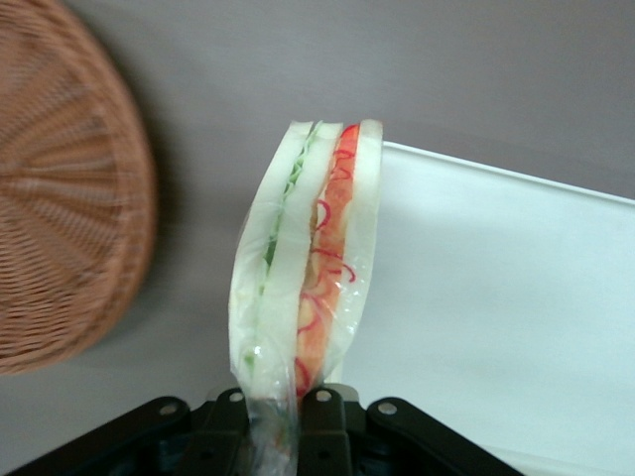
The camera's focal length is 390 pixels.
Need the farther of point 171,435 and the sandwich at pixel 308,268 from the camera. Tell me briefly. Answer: That's the sandwich at pixel 308,268.
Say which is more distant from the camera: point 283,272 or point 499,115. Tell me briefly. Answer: That would be point 499,115.
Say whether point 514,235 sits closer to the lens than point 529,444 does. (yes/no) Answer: Yes.
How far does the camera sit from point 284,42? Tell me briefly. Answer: That's 27.4cm.
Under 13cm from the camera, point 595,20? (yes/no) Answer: No.
